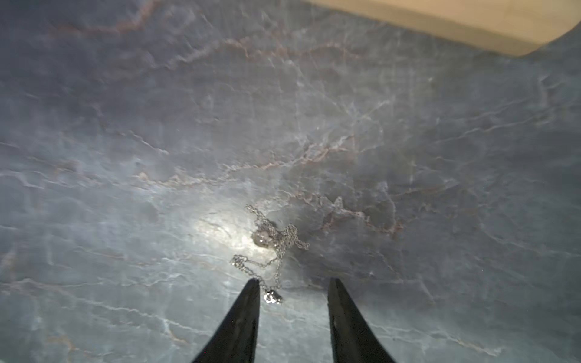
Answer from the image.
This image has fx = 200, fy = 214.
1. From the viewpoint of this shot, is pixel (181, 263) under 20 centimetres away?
yes
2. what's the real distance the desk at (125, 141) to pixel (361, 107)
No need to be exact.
15 centimetres
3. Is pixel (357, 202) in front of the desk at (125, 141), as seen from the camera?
yes
